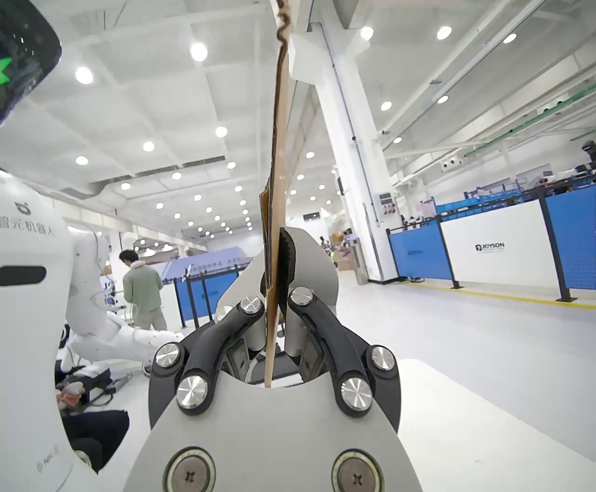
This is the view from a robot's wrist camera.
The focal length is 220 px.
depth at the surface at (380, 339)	231.6 centimeters.
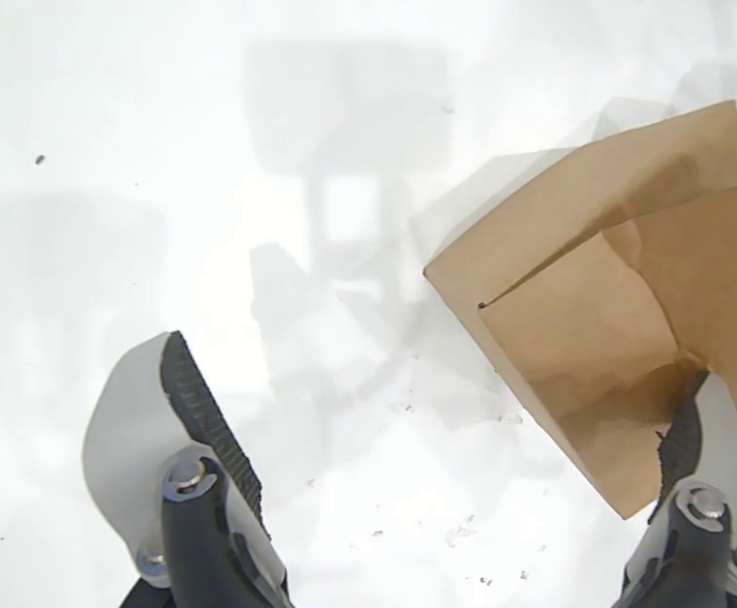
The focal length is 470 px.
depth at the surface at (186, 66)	16.2 centimeters.
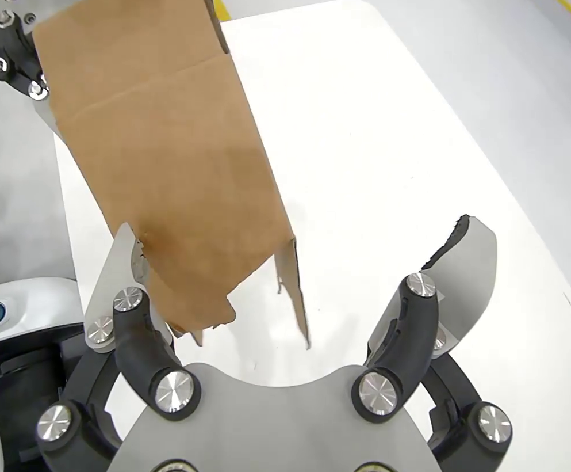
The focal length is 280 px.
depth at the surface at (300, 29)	44.9 centimeters.
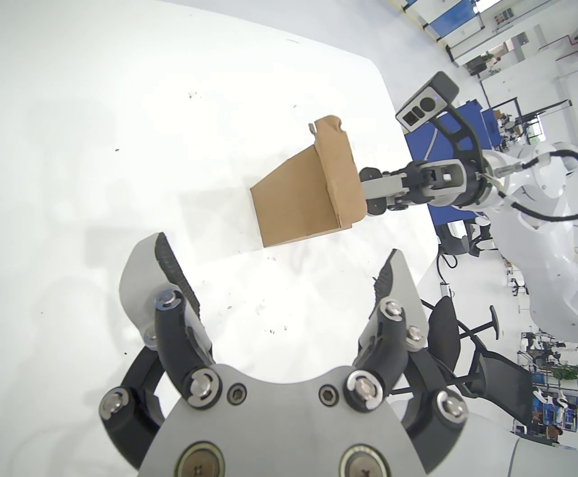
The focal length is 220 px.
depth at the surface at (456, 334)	138.0 centimeters.
